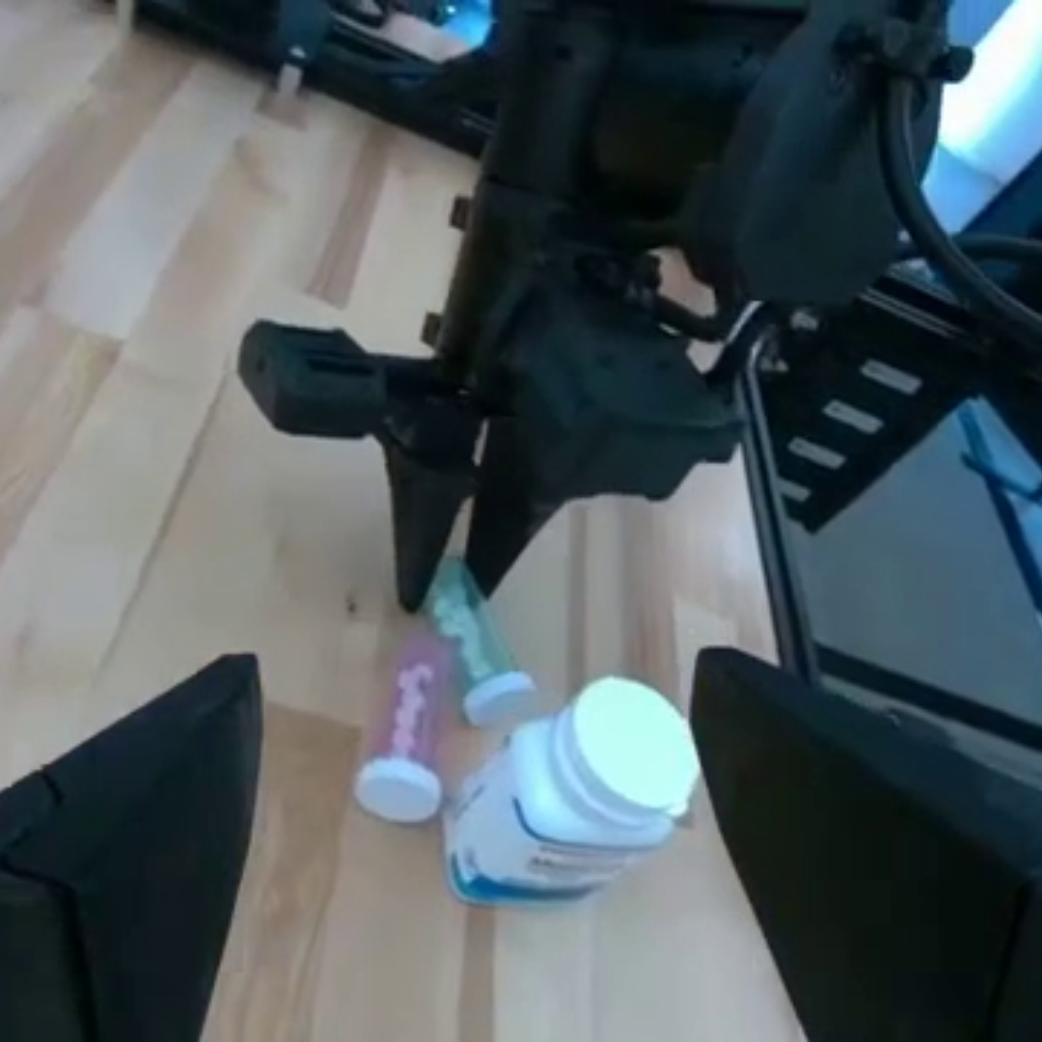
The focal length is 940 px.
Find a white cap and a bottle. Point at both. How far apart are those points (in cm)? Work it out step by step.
White cap: at (397, 785), depth: about 29.7 cm
Bottle: at (571, 806), depth: about 25.6 cm
Offset across the image: about 4.7 cm
Depth offset = 29.7 - 25.6 = 4.1 cm
Total distance = sqrt(offset across the image^2 + depth offset^2) = sqrt(4.7^2 + 4.1^2) = 6.2 cm
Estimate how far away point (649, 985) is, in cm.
30.3
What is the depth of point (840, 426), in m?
0.72
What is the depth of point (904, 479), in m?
2.18
